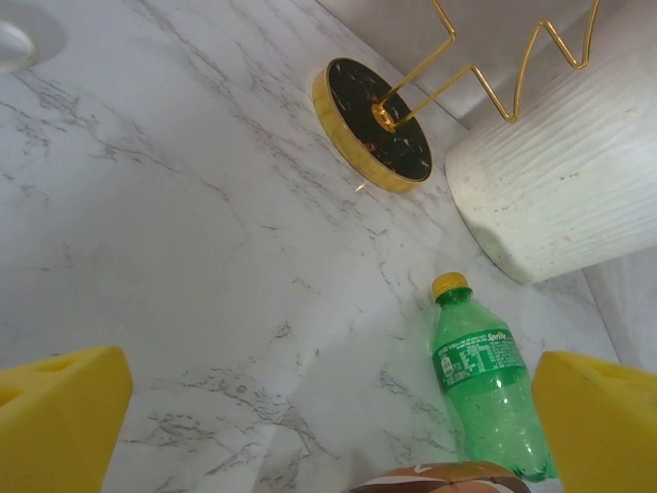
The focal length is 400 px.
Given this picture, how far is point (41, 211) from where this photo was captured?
183mm

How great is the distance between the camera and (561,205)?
409 millimetres

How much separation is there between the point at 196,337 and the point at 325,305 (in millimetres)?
96

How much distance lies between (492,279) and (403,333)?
199 millimetres

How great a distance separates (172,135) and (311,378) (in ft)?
0.57

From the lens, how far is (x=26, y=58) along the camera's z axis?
20.7cm

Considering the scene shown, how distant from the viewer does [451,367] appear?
298 millimetres

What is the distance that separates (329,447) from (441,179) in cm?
36.0

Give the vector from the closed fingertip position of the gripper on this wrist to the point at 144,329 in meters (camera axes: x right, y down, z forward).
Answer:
(-0.087, 0.010, 0.094)

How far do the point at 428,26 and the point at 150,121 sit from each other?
1.394 ft

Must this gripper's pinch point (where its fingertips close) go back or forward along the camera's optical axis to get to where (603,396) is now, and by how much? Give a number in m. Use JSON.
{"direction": "back", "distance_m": 0.022}

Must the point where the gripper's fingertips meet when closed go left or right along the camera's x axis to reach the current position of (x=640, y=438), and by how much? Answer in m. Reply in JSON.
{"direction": "right", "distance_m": 0.050}

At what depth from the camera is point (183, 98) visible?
27.2 centimetres

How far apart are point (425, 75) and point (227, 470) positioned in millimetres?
567

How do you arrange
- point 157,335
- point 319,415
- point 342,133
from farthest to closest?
point 342,133 → point 319,415 → point 157,335

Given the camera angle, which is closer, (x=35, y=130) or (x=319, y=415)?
(x=35, y=130)

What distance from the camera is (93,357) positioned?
8.4 centimetres

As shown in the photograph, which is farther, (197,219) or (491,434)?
(491,434)

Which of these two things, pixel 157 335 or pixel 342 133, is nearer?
pixel 157 335

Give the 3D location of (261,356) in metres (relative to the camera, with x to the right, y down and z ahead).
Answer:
(-0.037, 0.062, 0.223)

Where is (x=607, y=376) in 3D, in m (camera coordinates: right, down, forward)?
(0.056, 0.026, 0.079)

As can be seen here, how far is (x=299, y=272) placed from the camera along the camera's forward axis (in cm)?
27.0

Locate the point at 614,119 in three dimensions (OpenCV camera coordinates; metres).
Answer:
(0.259, -0.113, 0.358)

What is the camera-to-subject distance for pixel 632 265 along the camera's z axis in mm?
713

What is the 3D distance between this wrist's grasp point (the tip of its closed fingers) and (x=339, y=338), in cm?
17.5

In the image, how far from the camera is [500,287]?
18.40 inches

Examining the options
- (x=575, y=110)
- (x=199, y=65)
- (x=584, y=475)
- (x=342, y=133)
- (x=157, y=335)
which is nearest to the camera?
(x=584, y=475)
